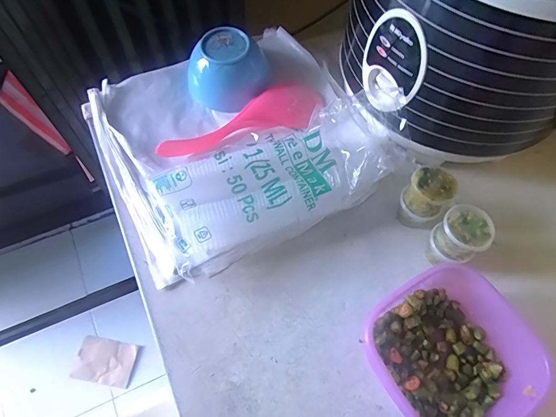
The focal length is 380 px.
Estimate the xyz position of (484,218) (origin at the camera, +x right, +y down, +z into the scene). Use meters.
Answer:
(0.181, 0.009, 0.332)

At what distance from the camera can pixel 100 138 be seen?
412 mm

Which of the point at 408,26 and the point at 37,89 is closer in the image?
the point at 408,26

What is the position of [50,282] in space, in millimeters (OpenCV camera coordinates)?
(-755, 246, 1257)

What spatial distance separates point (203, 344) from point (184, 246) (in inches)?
3.49

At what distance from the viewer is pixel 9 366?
44.42 inches

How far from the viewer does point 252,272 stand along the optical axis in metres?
0.367

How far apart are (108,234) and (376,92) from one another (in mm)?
1252

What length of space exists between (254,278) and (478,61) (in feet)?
0.906

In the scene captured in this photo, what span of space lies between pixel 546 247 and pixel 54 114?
0.673 metres

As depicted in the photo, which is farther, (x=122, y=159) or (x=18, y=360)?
(x=18, y=360)

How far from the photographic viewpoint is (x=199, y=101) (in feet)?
1.493

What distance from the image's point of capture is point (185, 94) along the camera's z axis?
0.455 m

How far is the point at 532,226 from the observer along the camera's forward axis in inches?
16.05

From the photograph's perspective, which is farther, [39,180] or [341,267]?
[39,180]

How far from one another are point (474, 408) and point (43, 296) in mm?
1314

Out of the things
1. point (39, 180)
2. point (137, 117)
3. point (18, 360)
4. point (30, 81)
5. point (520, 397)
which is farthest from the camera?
point (39, 180)

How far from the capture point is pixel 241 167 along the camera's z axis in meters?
0.360

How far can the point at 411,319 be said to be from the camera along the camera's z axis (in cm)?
33.2

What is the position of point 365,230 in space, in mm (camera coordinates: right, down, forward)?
(90, 22, 391)

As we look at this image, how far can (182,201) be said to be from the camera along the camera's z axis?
1.138 feet

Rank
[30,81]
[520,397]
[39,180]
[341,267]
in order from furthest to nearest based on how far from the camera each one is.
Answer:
1. [39,180]
2. [30,81]
3. [341,267]
4. [520,397]

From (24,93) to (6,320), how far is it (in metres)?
0.750
